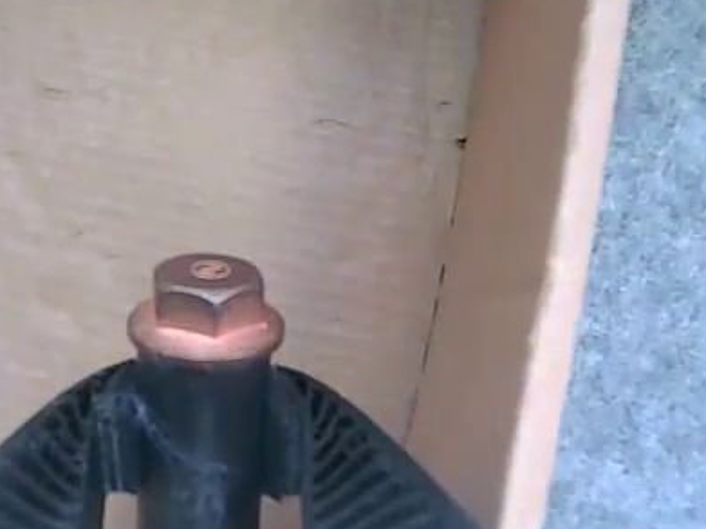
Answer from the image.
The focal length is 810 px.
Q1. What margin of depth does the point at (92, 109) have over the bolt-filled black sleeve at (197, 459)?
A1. approximately 6.1 cm

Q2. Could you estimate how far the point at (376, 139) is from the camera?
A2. approximately 16.9 cm

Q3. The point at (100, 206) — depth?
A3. approximately 17.0 cm

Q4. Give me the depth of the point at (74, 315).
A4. approximately 16.9 cm

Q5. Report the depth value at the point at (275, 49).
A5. approximately 16.9 cm

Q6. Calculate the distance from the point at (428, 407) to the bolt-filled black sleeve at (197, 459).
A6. approximately 5.4 cm

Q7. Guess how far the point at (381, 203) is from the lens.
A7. approximately 16.8 cm

